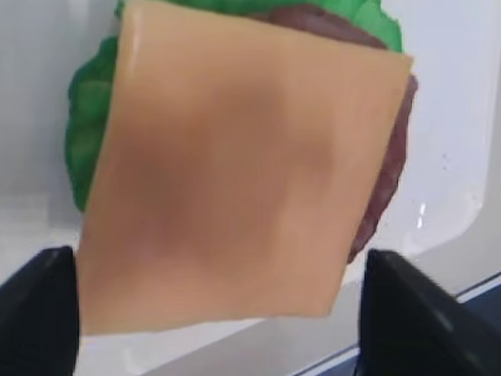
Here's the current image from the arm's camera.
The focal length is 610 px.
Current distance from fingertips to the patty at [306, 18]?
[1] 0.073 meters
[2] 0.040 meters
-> [1]
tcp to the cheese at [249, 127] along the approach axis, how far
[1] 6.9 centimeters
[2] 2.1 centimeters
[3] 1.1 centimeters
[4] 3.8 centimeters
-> [4]
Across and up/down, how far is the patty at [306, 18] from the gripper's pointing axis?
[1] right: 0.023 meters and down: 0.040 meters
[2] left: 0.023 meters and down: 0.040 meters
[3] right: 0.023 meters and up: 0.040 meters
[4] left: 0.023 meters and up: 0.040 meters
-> [3]
